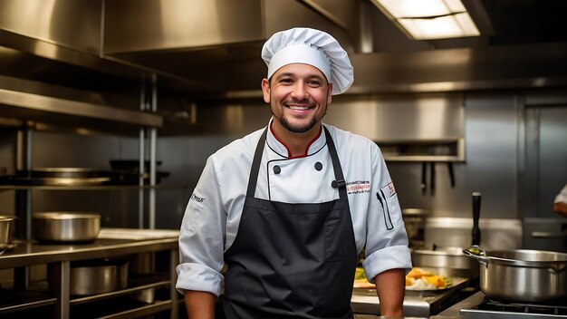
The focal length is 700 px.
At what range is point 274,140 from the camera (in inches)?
87.7

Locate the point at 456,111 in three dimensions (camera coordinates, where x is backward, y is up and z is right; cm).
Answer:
(-483, 34, 120)

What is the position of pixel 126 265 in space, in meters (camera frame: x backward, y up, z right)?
(-3.49, -0.53, -0.79)

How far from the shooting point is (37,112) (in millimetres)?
3477

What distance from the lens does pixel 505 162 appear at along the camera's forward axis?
4750 mm

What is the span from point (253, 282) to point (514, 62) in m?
3.26

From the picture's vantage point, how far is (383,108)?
5016 millimetres

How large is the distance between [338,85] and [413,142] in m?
2.66

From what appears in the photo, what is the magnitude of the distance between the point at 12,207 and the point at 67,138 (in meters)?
0.68

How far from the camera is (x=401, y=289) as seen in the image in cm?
214

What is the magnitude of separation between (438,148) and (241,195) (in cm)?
296

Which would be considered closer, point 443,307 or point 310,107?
point 310,107

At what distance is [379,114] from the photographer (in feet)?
16.5

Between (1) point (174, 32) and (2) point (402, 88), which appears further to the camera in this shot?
(2) point (402, 88)

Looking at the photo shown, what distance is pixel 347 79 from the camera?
2305 millimetres

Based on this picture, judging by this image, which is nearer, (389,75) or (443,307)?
(443,307)

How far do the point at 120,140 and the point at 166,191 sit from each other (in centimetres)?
54

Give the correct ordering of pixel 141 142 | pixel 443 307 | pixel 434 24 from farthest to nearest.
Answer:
1. pixel 141 142
2. pixel 434 24
3. pixel 443 307

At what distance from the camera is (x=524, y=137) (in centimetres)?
482

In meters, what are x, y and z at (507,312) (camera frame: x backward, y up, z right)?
(-2.03, -0.44, 0.65)

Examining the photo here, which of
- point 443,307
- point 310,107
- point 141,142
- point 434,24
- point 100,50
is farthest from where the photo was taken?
point 141,142

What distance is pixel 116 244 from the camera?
3.47 m

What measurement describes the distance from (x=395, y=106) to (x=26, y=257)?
292 centimetres
